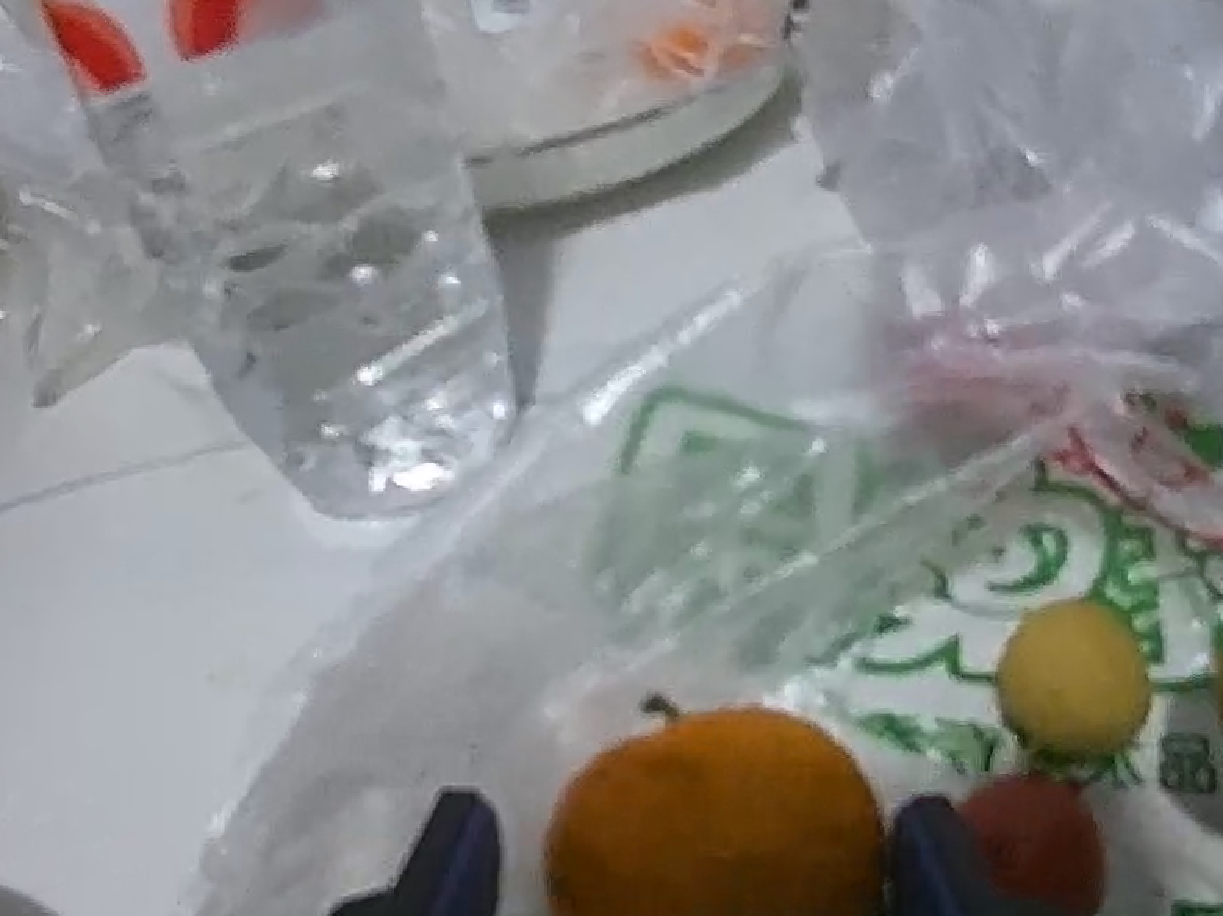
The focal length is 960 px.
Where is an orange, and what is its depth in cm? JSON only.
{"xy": [713, 857], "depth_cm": 10.6}
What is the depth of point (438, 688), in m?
0.13
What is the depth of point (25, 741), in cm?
18.1
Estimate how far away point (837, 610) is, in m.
0.17
